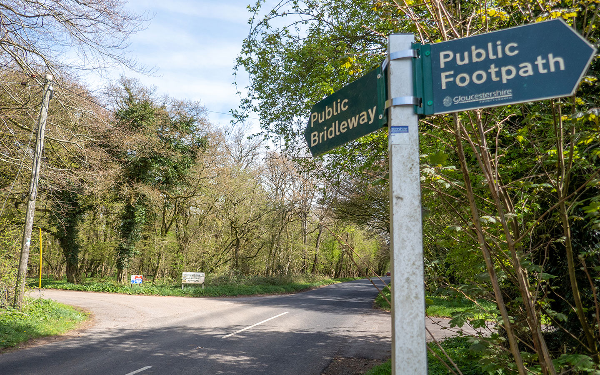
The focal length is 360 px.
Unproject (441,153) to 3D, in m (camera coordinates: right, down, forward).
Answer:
(0.68, -0.16, 1.74)

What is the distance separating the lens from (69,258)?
70.5 ft

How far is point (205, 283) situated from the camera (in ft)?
69.5

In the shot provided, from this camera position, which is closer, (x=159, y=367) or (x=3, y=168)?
(x=159, y=367)

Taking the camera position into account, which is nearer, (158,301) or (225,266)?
(158,301)

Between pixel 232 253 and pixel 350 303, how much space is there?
1044 centimetres

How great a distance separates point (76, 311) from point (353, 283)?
3139cm

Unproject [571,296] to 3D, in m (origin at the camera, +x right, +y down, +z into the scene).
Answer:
(3.22, 1.30, 4.30)

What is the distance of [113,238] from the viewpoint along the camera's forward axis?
24.9 metres

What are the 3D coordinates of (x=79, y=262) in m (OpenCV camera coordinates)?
(-15.40, 5.25, 25.23)

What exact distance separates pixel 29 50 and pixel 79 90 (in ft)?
8.66

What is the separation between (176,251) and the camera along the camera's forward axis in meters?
22.7

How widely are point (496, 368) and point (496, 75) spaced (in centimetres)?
185

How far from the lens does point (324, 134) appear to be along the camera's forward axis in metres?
1.71

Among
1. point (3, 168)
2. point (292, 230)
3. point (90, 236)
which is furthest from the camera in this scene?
point (292, 230)

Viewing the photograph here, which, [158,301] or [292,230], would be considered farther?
[292,230]

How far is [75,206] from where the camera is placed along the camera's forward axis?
20.5 m

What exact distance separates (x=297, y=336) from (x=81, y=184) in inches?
351

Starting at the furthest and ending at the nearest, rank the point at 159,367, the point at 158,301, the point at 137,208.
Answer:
the point at 137,208 > the point at 158,301 > the point at 159,367

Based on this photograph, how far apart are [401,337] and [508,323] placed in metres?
0.97

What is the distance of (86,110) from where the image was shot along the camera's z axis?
10383 mm

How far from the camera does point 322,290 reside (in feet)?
87.6

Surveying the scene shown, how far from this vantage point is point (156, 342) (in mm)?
8016
